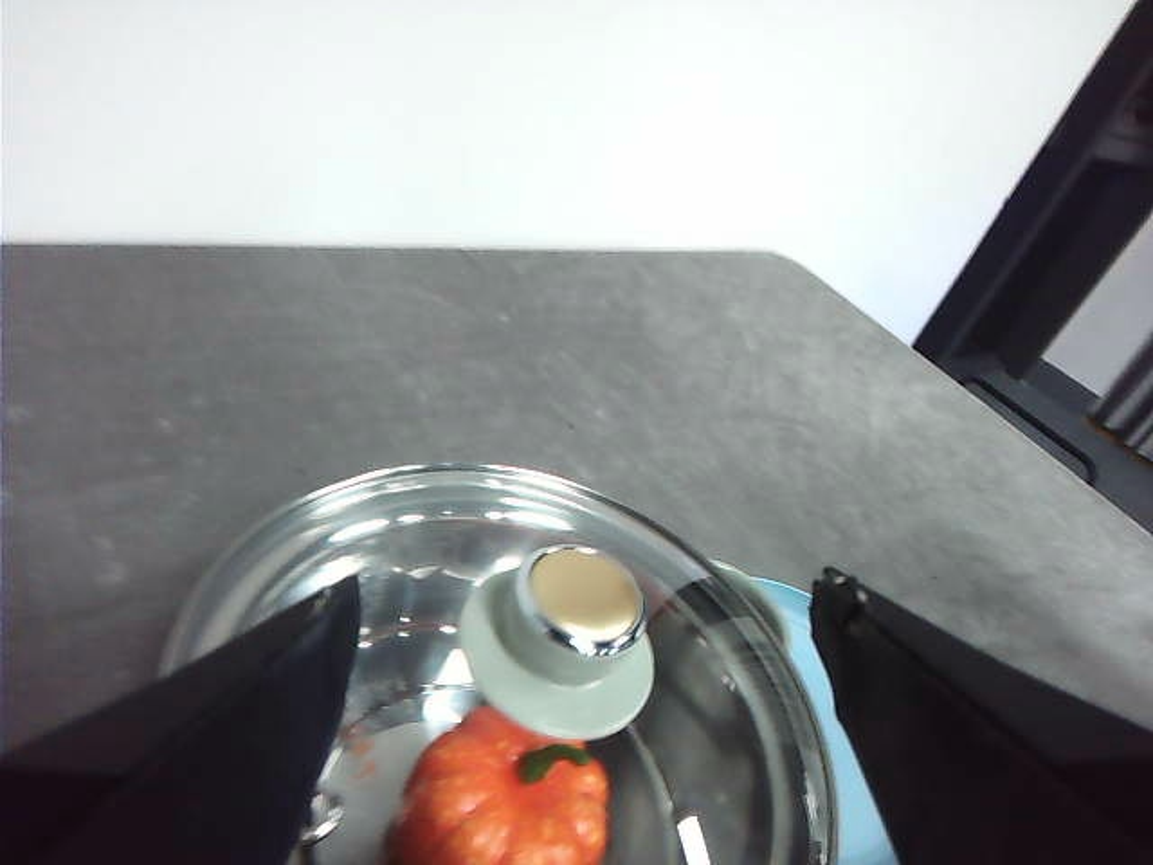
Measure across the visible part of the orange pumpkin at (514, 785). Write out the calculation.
Physical span ≈ 7.8 cm
Edge pixels: (406, 785), (609, 785)
Span in the image = 609 - 406 = 203 px
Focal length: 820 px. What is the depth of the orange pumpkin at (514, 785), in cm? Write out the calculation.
Depth = focal length * physical span / span in the image = 820 * 7.8 / 203 = 31.5 cm
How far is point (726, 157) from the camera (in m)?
1.019
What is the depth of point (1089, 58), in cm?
132.9
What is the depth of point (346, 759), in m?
0.350
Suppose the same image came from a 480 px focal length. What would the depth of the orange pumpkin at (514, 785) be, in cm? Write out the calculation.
Depth = focal length * physical span / span in the image = 480 * 7.8 / 203 = 18.4 cm
